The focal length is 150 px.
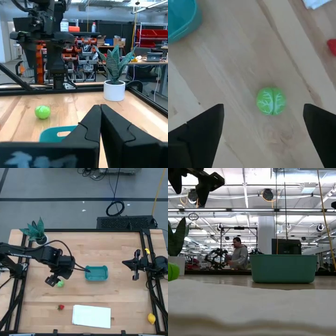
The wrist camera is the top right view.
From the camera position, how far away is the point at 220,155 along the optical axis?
301mm

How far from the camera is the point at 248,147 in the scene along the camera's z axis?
29.9 cm

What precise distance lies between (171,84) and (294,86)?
23.1 cm

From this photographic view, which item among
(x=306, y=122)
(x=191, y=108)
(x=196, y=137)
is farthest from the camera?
(x=191, y=108)

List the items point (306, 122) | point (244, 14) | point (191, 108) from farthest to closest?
1. point (191, 108)
2. point (244, 14)
3. point (306, 122)

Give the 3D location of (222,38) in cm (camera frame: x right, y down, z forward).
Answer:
(-5.2, -8.2, 27.0)

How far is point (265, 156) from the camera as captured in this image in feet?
0.994

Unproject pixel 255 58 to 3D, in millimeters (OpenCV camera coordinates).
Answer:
(6, -46, 276)

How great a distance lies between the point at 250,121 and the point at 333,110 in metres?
0.163

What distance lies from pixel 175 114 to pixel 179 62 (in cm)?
10.0

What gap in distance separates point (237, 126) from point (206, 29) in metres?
0.190

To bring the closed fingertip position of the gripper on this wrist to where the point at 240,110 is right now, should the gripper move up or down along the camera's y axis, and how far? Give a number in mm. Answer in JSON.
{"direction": "down", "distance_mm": 29}

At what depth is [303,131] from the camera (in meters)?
0.297

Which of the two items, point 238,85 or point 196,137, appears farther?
point 238,85

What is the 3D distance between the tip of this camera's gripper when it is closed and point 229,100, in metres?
0.184

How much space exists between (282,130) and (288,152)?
0.165 ft

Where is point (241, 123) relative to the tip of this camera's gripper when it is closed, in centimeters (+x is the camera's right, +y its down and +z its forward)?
(-3.0, 5.7, 18.3)

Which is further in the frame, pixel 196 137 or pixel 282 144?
pixel 282 144

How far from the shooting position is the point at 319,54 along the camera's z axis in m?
0.277

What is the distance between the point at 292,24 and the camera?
0.269m

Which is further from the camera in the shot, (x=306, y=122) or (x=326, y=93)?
(x=326, y=93)

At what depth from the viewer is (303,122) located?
0.967ft

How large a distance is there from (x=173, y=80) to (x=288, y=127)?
23.6 centimetres

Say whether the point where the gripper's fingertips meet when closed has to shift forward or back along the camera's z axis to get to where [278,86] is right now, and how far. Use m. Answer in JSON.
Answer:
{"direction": "forward", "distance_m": 0.175}

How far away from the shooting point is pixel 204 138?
2.86 inches

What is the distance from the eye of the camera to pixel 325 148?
0.082 m

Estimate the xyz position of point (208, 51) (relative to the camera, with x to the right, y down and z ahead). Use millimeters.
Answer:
(-79, -59, 273)
